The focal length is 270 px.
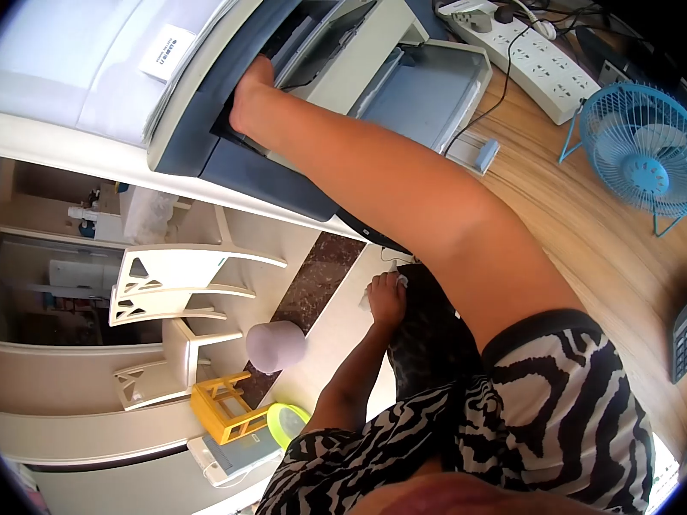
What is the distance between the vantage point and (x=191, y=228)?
1.363 metres

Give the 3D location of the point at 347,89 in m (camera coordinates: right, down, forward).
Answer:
(0.005, -0.209, 0.281)

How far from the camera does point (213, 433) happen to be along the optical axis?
116.4 centimetres

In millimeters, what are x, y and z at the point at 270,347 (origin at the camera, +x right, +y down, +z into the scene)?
(-365, 450, 1238)

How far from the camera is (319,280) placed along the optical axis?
4.595 ft

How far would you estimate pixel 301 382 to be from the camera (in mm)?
1432

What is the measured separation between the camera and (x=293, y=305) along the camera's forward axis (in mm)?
1473

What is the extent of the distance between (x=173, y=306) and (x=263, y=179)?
1.549 metres

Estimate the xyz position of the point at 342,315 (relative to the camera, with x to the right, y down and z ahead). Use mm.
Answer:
(-6, 291, 1305)

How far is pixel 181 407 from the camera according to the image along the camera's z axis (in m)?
1.255

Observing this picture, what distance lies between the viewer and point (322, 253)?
139.0 centimetres

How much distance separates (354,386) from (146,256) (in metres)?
1.000

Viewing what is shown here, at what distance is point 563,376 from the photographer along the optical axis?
0.298 ft

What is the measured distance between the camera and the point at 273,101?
200 millimetres

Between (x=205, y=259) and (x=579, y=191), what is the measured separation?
138.1 cm
